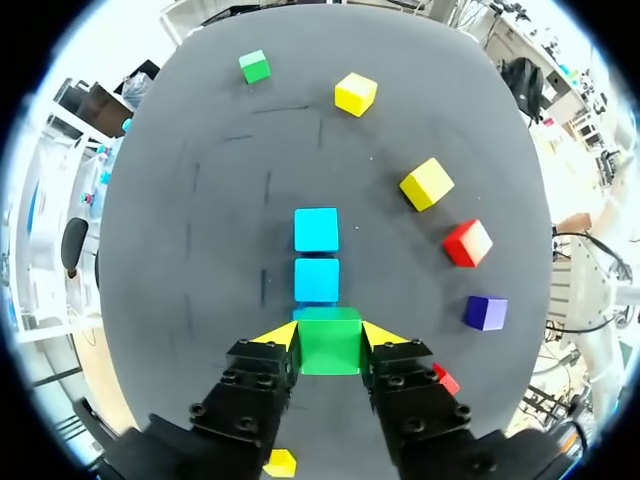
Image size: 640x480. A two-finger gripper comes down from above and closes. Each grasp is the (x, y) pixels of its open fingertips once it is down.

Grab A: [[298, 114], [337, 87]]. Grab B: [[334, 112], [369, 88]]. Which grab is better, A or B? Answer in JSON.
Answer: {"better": "B", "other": "finger_hits_object"}

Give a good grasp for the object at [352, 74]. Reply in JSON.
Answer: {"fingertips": [[333, 90], [377, 111]]}

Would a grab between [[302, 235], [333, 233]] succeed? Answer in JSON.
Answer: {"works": false, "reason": "too_narrow"}

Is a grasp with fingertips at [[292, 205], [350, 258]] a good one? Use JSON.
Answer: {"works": true}

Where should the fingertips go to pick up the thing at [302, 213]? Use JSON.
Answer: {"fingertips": [[287, 235], [349, 234]]}

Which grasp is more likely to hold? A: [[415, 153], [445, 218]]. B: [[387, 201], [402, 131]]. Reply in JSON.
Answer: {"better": "A", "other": "slips"}

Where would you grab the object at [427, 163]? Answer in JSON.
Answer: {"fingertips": [[392, 158], [450, 217]]}

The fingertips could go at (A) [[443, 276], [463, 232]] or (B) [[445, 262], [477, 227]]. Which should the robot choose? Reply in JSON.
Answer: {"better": "B", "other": "finger_hits_object"}

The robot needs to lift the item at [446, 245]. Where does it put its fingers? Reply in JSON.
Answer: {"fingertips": [[434, 222], [485, 264]]}

